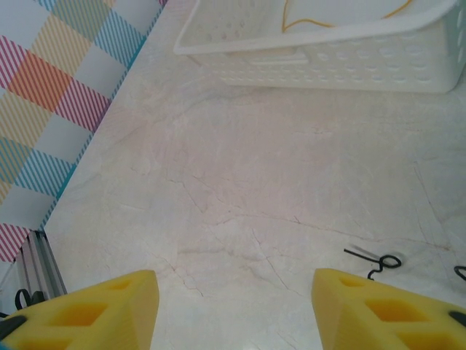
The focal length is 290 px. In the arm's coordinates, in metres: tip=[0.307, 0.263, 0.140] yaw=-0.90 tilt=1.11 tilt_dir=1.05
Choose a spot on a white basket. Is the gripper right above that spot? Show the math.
White basket: at (410, 51)
Where the gripper would land: (356, 311)
Error right in the image ≈ 0.077 m
Error up in the image ≈ 0.126 m
Image right, in the arm's axes = (cos(yaw), sin(yaw)) = (cos(-0.90), sin(-0.90)) = (0.622, -0.783)
Image up, in the arm's axes = (-sin(yaw), cos(yaw)) = (0.783, 0.622)
Move = error right × image right + error up × image up = 0.077 × (0.622, -0.783) + 0.126 × (0.783, 0.622) = (0.147, 0.018) m
New position = tip + move = (0.307, 0.263) + (0.147, 0.018) = (0.454, 0.281) m
Distance to move = √(0.147² + 0.018²) = 0.148 m
Lined up (within 0.02 m)? 0.148 ≥ 0.02, so no
